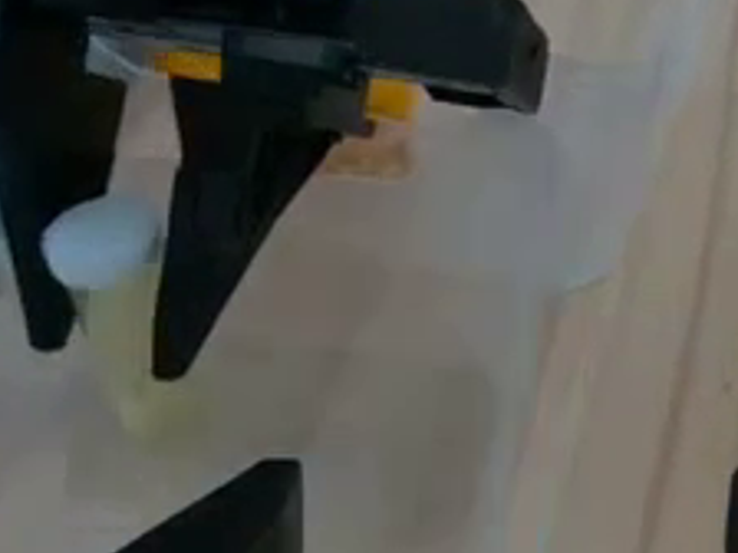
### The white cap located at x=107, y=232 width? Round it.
Roughly 1 in.

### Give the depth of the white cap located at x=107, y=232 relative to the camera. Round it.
Approximately 10 in.

